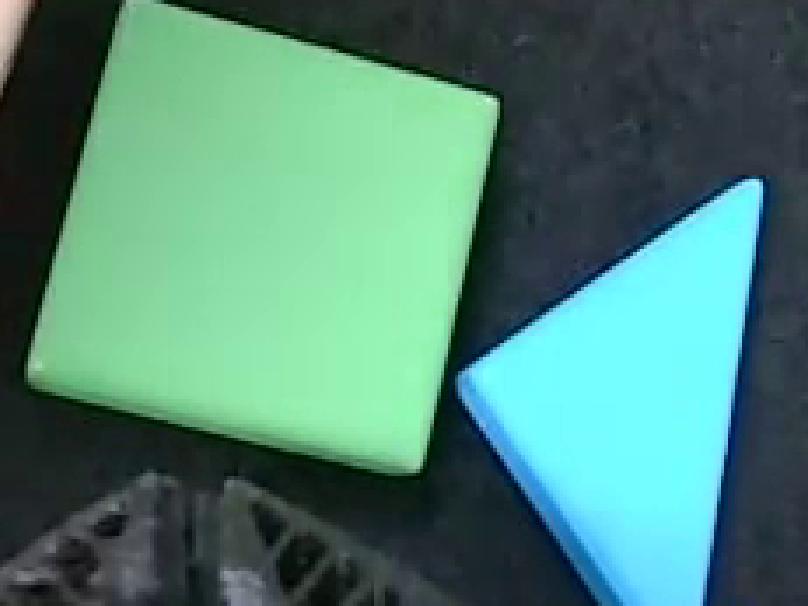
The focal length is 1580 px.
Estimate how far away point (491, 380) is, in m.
0.148
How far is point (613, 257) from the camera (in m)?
0.159
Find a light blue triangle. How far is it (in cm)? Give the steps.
Location: (603, 404)
Endpoints: (464, 399), (727, 437)
Size in pixels = √((727 - 464)² + (437 - 399)²) = 266 px
Physical size ≈ 2.5 cm
Distance from the camera = focal length × physical size / size in pixels = 1580 × 2.5 / 266 = 14.8 cm
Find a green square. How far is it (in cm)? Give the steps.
Location: (260, 257)
Endpoints: (220, 433), (321, 46)
Size in pixels = √((321 - 220)² + (433 - 46)²) = 400 px
Physical size ≈ 3.7 cm
Distance from the camera = focal length × physical size / size in pixels = 1580 × 3.7 / 400 = 14.6 cm
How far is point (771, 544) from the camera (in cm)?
15.8
